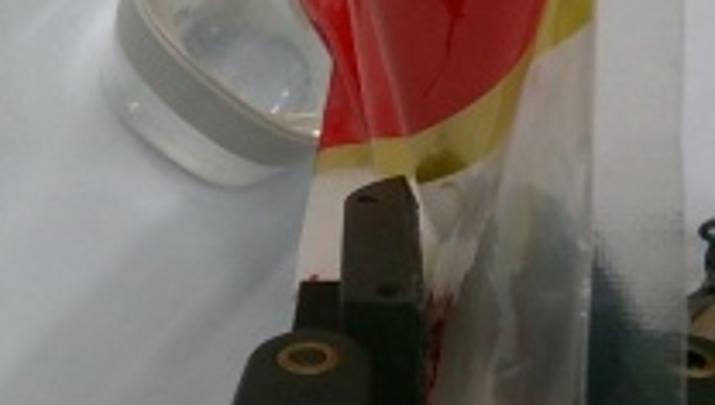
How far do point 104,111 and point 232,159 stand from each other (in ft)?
0.16

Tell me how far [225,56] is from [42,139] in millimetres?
72

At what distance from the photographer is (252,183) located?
0.29 meters

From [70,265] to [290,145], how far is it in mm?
112

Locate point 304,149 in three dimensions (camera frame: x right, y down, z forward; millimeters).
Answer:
(-14, -14, 195)

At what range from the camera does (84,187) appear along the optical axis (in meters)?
0.27

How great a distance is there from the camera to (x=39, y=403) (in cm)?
25.3

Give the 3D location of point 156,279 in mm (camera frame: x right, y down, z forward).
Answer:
(-73, 28, 271)

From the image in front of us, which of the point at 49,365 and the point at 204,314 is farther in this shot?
the point at 204,314

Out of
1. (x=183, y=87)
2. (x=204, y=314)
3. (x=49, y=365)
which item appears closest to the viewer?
(x=183, y=87)

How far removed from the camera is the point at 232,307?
0.919 feet

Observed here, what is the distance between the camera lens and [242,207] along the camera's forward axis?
0.935 feet

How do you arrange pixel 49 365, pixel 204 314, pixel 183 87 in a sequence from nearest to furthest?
pixel 183 87 → pixel 49 365 → pixel 204 314

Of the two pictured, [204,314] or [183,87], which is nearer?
[183,87]

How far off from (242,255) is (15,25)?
11.2 cm

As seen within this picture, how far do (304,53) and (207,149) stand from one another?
5.7 cm

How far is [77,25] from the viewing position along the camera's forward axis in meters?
0.27

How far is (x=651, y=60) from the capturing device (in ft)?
0.22

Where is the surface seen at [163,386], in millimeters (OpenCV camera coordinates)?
(-70, 67, 268)

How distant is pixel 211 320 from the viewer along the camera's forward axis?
0.28 m

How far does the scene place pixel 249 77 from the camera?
0.29 metres

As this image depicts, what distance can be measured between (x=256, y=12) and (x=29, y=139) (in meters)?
0.10
